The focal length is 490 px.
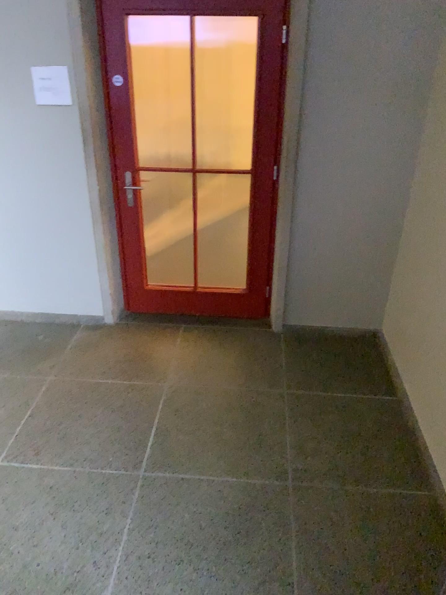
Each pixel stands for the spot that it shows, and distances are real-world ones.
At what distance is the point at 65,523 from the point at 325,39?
2727 mm

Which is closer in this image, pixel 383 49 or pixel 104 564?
pixel 104 564

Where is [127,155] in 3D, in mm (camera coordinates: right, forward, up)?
(-617, 3223, 885)

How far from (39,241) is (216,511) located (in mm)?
2133

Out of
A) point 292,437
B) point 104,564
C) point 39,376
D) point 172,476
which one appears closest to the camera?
point 104,564

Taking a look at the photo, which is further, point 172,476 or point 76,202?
point 76,202

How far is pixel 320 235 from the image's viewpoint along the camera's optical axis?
3.18m

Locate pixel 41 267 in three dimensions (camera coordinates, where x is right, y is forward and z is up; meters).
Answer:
(-1.27, 3.46, 0.17)

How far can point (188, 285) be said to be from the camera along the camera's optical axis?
3617mm

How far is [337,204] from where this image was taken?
3074 millimetres

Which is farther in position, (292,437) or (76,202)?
(76,202)

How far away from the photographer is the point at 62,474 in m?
2.40

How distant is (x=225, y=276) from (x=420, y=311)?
141 centimetres

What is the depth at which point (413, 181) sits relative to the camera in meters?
2.94

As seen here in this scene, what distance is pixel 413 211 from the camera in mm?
2906

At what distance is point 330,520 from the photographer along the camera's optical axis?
2189 millimetres

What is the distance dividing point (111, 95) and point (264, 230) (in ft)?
4.24

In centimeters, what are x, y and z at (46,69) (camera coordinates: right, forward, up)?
(-101, 283, 127)

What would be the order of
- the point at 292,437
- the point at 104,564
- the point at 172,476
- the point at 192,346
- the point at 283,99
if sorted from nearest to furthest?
1. the point at 104,564
2. the point at 172,476
3. the point at 292,437
4. the point at 283,99
5. the point at 192,346

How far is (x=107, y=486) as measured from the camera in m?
2.34

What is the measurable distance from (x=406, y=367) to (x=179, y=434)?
1.35m

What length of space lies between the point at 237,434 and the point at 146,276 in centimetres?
144

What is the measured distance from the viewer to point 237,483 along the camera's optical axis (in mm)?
2361
